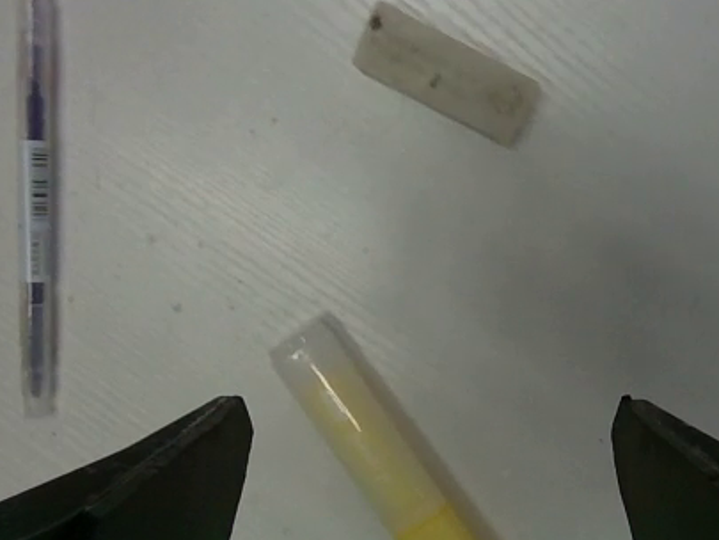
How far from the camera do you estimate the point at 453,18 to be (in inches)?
8.41

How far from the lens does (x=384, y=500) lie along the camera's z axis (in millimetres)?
238

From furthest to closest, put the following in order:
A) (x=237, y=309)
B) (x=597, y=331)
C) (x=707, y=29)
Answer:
(x=237, y=309), (x=597, y=331), (x=707, y=29)

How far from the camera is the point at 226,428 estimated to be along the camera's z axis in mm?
138

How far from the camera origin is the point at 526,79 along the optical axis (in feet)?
0.67

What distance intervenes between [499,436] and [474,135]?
0.10 m

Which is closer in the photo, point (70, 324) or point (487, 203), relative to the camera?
point (487, 203)

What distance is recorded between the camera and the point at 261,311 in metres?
0.24

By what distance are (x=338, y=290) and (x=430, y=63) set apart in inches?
3.10

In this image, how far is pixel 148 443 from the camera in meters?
0.12

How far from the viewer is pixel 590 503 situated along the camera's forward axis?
23.7cm

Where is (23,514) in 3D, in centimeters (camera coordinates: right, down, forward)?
(-4.1, 3.0, 8.7)

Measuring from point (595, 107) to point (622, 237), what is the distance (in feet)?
0.14

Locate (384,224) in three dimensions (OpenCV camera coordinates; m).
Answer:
(0.009, -0.015, 0.230)

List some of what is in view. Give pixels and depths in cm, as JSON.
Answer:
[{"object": "rounded yellow bar", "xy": [389, 487], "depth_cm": 23.7}, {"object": "small grey block", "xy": [448, 75], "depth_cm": 20.9}]

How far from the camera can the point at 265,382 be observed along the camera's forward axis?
0.819ft

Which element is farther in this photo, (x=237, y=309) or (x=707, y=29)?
(x=237, y=309)
